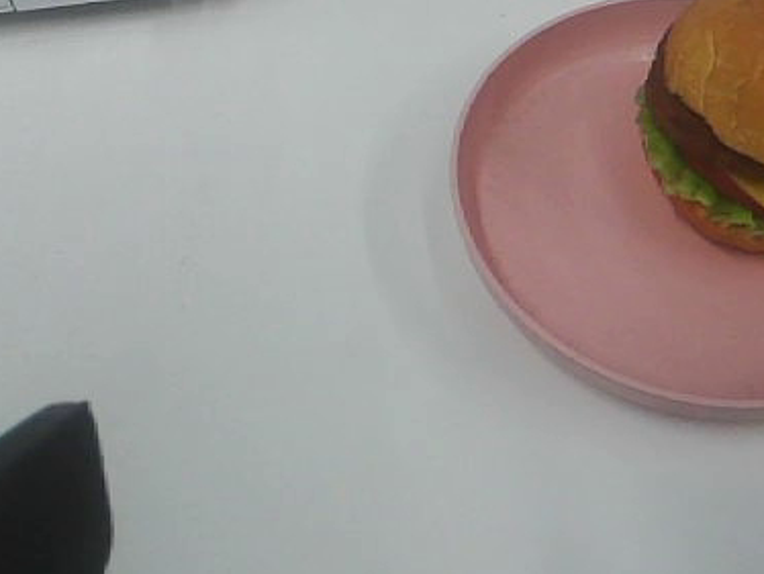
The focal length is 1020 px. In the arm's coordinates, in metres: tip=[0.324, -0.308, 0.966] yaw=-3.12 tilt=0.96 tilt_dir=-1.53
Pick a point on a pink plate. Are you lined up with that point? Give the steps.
Pink plate: pixel (581, 217)
Going straight down, the gripper lands: below the image
Offset right in the image ≈ 0.044 m
Offset up in the image ≈ 0.186 m
Image right, in the arm's axes = (cos(yaw), sin(yaw)) = (cos(-3.12), sin(-3.12)) = (-1.000, -0.022)
Image up, in the arm's axes = (-sin(yaw), cos(yaw)) = (0.022, -1.000)
Move = offset right * image right + offset up * image up = 0.044 * (-1.000, -0.022) + 0.186 * (0.022, -1.000) = (-0.040, -0.187) m
Target = tip + move = (0.324, -0.308) + (-0.040, -0.187) = (0.284, -0.495) m
Length of the move = sqrt((-0.040)^2 + (-0.187)^2) = 0.191 m
Lined up (within 0.02 m)? 0.191 >= 0.02, so no
